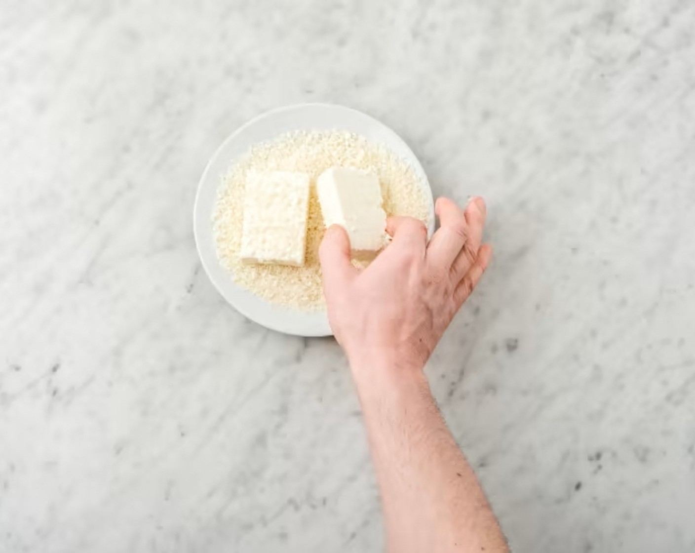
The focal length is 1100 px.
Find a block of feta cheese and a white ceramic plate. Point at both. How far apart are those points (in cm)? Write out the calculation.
Block of feta cheese: at (275, 217), depth ~ 92.3 cm
White ceramic plate: at (237, 149), depth ~ 95.0 cm
Difference across the image ~ 7.0 cm
Depth difference = 95.0 - 92.3 = 2.7 cm
Distance = sqrt(difference across the image**2 + depth difference**2) = sqrt(7.0**2 + 2.7**2) = 7.5 cm
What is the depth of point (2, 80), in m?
0.989
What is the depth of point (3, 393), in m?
0.944
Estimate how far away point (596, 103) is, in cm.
103.0
